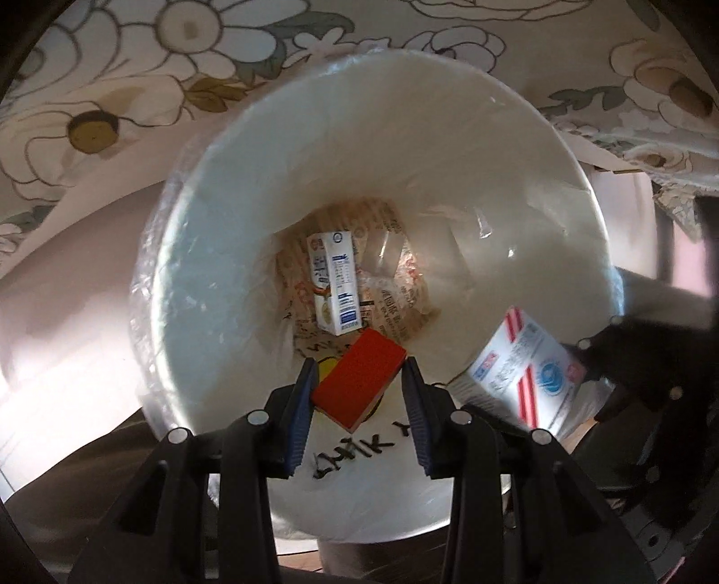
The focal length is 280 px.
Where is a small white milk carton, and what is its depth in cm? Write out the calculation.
Location: (335, 283)
Endpoints: (329, 232), (341, 335)
Apparent size = √((341 - 329)² + (335 - 232)²) = 104 px
Actual size ≈ 12.0 cm
Distance = focal length × actual size / apparent size = 280 × 12.0 / 104 = 32.3 cm
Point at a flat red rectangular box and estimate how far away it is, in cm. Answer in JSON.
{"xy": [358, 383], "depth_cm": 10.1}
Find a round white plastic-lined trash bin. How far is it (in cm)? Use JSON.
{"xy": [216, 252], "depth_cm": 9.6}
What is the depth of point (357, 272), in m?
0.35
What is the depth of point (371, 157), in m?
0.17
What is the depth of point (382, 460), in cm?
18.6
